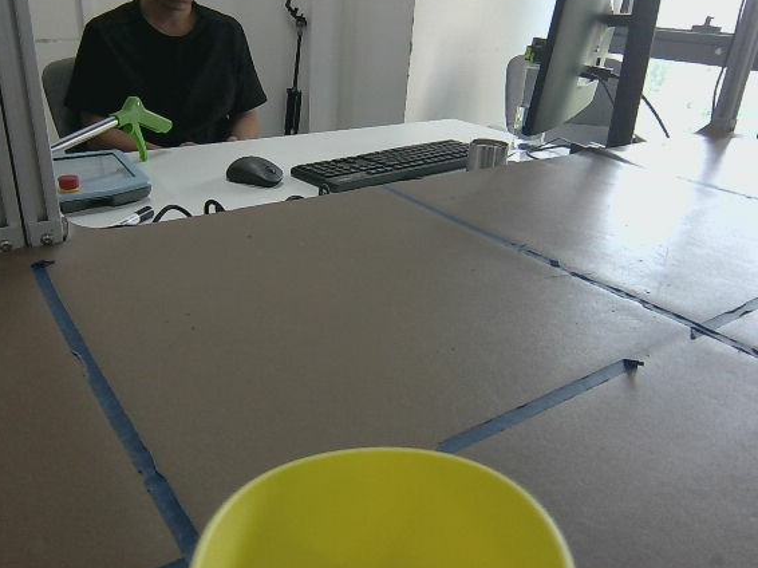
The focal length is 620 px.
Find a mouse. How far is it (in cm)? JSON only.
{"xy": [255, 170], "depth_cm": 108.5}
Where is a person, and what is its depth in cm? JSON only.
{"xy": [176, 59], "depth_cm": 163.7}
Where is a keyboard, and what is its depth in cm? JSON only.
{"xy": [390, 165], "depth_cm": 116.7}
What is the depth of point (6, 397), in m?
0.36
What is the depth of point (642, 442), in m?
0.34
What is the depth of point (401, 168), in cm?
116.7
